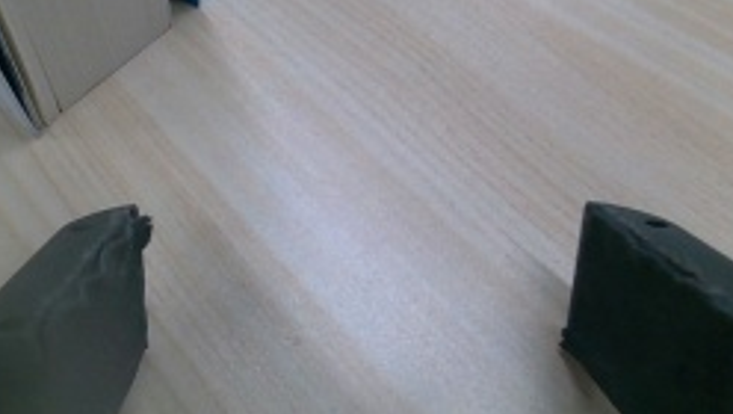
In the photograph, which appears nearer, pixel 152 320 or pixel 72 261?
pixel 72 261

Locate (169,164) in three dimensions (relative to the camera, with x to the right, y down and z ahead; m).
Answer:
(-0.038, -0.008, 0.122)

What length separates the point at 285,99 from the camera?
0.131 metres

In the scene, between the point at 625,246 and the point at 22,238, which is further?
the point at 22,238

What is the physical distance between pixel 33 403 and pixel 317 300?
5.4 centimetres

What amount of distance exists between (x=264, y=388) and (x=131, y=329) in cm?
2.4

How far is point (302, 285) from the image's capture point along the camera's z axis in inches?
4.33

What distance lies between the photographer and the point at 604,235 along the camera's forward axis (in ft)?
0.279

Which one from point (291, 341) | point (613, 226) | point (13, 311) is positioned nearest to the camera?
point (13, 311)

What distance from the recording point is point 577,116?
130 millimetres

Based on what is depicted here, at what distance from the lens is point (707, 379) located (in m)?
0.070

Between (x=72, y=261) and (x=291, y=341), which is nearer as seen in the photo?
(x=72, y=261)

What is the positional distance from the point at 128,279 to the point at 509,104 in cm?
8.2

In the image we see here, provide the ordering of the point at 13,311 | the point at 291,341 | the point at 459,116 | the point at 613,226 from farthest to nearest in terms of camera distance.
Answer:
1. the point at 459,116
2. the point at 291,341
3. the point at 613,226
4. the point at 13,311

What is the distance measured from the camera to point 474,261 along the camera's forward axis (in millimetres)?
113

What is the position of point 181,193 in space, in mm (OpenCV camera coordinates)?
(-35, -3, 119)

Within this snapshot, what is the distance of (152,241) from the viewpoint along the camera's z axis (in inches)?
4.46

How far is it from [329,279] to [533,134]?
0.049 meters

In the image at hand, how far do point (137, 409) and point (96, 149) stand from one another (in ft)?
0.176

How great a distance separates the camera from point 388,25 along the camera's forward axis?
0.465ft

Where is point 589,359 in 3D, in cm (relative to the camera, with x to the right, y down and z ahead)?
(3.2, 2.2, 9.7)

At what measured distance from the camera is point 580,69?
136 mm
